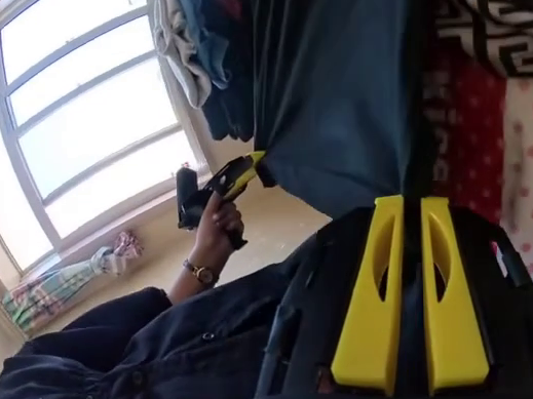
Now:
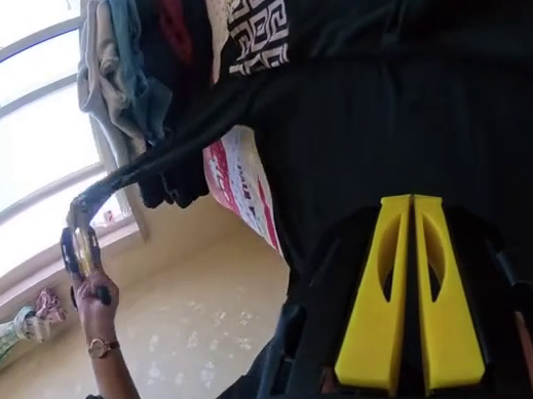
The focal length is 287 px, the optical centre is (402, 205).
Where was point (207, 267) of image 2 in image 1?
[275, 208]
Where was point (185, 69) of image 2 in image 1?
[237, 23]
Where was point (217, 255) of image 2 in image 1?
[283, 199]
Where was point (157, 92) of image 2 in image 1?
[217, 40]
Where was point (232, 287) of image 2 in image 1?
[294, 223]
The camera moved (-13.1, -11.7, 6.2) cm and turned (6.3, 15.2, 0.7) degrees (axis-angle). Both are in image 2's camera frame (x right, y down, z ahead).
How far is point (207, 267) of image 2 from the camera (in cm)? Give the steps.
Same point in image 1: (275, 208)
Lens distortion: too large to triangulate
Depth ≈ 119.1 cm
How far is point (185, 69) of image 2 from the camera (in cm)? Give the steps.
Same point in image 1: (237, 23)
Lens distortion: too large to triangulate
Depth ≈ 34.0 cm
